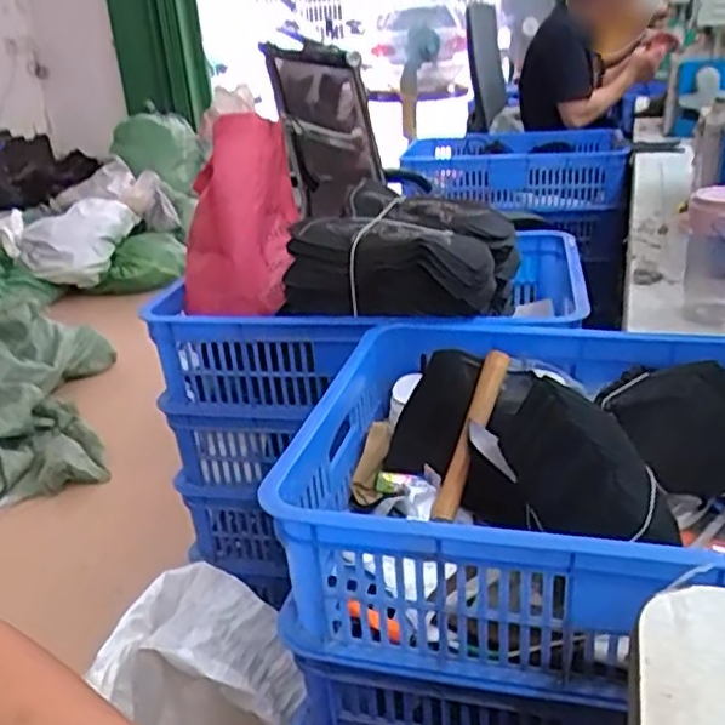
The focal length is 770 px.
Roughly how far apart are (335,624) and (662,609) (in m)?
0.289

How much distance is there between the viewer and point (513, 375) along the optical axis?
908 millimetres

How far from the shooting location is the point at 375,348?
37.26 inches

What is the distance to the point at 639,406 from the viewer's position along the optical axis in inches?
29.54

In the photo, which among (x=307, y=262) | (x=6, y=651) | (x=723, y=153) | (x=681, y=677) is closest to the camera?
(x=6, y=651)

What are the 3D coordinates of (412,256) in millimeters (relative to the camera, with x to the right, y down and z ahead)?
(60, -126, 914)

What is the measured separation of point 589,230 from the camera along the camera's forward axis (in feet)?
6.907

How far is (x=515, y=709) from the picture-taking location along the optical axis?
0.617m

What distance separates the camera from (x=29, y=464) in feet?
6.575

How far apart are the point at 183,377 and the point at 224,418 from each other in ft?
0.265

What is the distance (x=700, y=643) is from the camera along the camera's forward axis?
454mm

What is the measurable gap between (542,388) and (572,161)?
152.9 centimetres

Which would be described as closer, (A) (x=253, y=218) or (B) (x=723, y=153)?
(A) (x=253, y=218)

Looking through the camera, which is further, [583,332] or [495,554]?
[583,332]

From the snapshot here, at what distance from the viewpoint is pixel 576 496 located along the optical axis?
67.9 cm

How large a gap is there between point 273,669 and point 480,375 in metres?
0.441

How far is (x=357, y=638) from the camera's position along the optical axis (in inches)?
25.87

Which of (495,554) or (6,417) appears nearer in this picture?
(495,554)

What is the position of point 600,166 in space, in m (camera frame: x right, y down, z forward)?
(0.625, -0.514, 2.023)

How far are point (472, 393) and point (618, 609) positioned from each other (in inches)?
14.13

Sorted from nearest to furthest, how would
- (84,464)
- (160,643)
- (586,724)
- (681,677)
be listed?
(681,677) → (586,724) → (160,643) → (84,464)

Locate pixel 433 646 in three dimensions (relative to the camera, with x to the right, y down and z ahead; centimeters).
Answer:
(5.9, 23.7, 64.2)

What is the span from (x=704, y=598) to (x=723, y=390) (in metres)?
0.332
